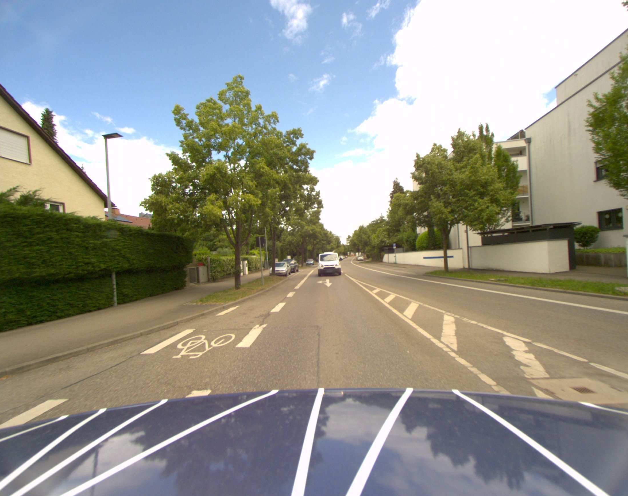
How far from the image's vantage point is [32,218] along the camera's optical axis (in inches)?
257

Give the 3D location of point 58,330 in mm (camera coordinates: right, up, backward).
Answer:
(-6508, -2120, -6800)

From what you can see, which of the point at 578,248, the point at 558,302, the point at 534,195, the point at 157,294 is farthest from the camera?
the point at 534,195

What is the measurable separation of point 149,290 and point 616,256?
859 inches

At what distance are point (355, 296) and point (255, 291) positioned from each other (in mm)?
5095

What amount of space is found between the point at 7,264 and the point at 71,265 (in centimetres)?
143

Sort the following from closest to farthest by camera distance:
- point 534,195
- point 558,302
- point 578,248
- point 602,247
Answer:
point 558,302 < point 602,247 < point 578,248 < point 534,195

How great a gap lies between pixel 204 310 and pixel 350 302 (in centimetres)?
500

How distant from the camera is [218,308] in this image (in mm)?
9026

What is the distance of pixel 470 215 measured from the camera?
1423 cm

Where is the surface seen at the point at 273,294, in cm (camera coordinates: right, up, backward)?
(-191, -225, -1253)

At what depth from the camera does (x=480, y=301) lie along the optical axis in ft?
26.9

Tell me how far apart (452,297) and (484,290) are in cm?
225

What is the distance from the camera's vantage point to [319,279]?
20036mm

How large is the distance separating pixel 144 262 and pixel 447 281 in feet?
48.3

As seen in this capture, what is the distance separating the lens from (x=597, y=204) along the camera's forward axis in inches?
567

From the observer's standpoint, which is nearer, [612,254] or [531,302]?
[531,302]

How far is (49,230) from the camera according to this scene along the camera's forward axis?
22.9 ft

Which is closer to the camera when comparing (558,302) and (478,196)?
(558,302)

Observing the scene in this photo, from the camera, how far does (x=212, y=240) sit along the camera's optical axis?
202ft

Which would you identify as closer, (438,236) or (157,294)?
(157,294)

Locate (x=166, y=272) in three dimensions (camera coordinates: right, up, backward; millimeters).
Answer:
(-7017, -1200, -12640)

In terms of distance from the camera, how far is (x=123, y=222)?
31.4m
